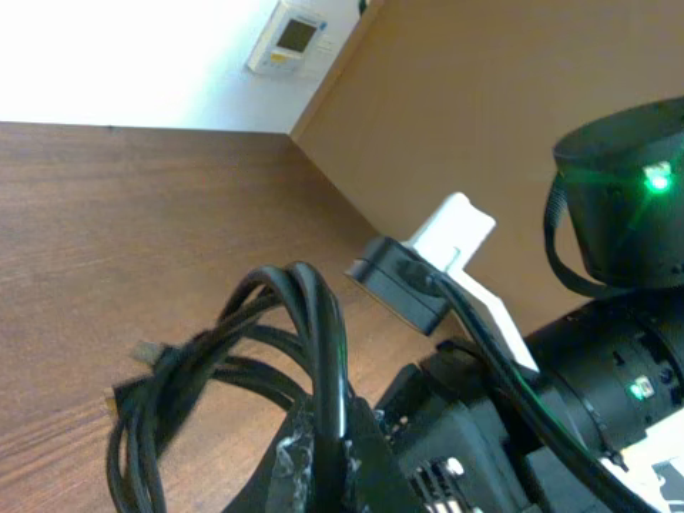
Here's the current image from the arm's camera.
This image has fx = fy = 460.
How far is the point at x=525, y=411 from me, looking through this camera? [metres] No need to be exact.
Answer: 0.16m
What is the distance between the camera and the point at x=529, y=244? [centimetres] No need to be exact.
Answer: 85cm
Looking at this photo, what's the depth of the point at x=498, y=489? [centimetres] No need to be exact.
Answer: 16cm
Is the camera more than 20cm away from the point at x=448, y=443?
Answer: no
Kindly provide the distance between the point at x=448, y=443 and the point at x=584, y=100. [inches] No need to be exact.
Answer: 31in
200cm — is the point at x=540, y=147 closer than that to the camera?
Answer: yes
